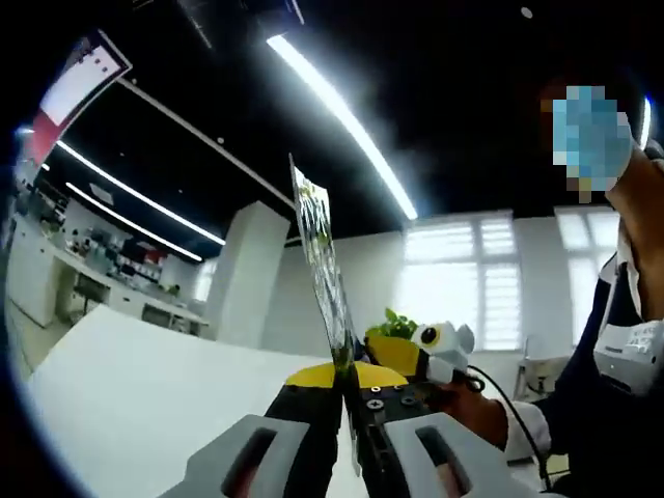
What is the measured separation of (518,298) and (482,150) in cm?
170.3

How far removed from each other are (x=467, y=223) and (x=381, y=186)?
1290 millimetres

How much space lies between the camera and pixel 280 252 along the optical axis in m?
3.236

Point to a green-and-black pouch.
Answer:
[320, 259]

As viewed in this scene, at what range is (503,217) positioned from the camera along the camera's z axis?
2342 mm

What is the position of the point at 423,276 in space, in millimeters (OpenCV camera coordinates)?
(1046, 179, 2695)

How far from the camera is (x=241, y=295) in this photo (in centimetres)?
262.9

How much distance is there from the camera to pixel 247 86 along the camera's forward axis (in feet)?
4.714

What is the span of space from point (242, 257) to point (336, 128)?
196.8 cm

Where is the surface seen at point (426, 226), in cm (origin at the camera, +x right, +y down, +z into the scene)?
(120.3, -51.1, 294.7)

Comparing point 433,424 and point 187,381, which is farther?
point 187,381

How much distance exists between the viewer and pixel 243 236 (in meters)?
2.792

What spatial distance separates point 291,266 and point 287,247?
506 mm

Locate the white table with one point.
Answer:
(145, 384)

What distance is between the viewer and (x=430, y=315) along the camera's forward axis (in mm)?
2453

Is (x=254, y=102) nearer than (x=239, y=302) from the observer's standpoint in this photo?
Yes

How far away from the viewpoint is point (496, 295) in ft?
6.879

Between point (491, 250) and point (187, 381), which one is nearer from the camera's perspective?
point (187, 381)

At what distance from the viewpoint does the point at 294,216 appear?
3.422 m
